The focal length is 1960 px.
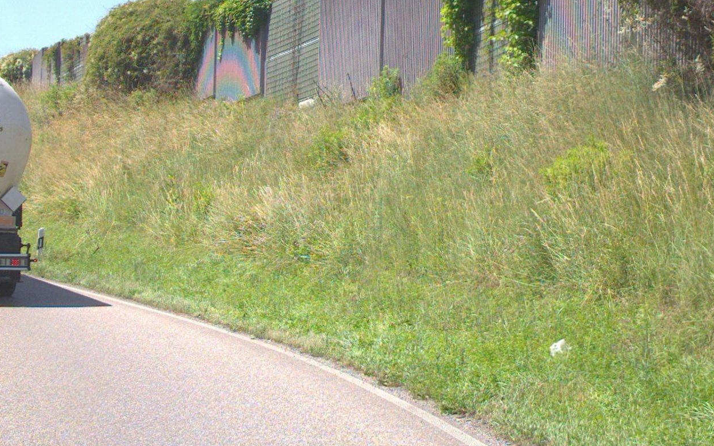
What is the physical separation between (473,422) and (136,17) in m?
53.9

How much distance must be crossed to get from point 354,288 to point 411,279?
1719 millimetres

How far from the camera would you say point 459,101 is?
36389mm

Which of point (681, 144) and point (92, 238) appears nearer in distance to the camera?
point (681, 144)

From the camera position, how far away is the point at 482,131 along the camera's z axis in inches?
1228

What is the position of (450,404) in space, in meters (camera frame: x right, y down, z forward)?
(0.72, 1.38, 15.02)

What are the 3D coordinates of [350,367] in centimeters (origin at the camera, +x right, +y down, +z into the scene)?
(-6, 137, 1865)

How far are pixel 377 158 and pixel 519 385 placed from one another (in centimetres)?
1897

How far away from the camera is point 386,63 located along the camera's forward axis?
155ft

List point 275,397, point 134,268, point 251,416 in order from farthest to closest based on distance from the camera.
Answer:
1. point 134,268
2. point 275,397
3. point 251,416

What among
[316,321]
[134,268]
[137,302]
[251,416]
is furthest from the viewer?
[134,268]

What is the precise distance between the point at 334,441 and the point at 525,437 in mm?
1244

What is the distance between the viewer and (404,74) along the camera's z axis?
1777 inches

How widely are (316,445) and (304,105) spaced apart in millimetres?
37348

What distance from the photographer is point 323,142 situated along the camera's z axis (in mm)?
41670

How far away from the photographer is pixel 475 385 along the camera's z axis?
15.1 metres

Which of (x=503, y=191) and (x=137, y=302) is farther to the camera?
(x=137, y=302)

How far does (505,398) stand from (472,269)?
33.6 ft

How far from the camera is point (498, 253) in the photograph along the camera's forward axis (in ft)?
77.2

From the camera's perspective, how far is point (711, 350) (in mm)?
15704

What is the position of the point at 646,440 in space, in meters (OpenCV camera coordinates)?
(1.70, 1.27, 11.58)

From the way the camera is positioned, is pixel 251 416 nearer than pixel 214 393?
Yes

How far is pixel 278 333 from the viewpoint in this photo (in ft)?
75.8
